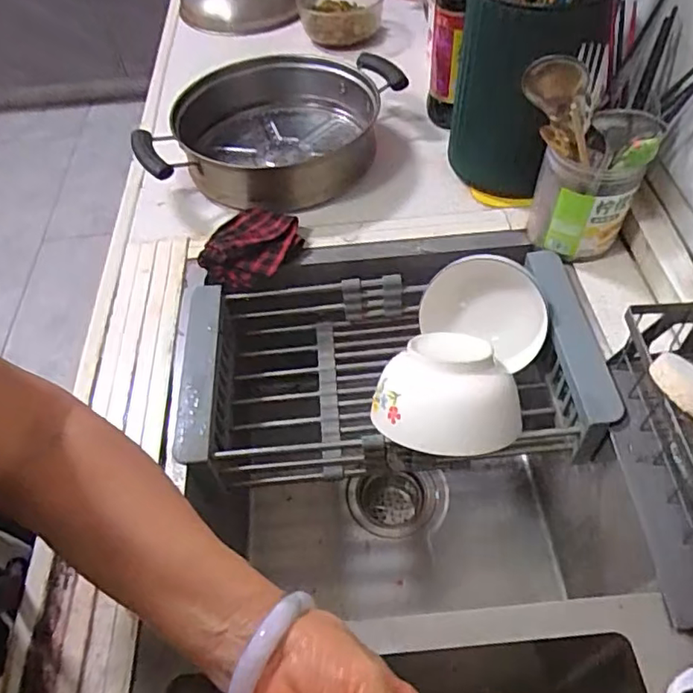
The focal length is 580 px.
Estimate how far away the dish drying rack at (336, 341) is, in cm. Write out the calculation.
Edges: (176, 414), (614, 380)
Actual span ≈ 45.2 cm
Span in pixels = √((614 − 176)² + (414 − 380)²) = 439 px
Depth = focal length × actual span ÷ span in pixels = 580 × 45.2 ÷ 439 = 59.7 cm
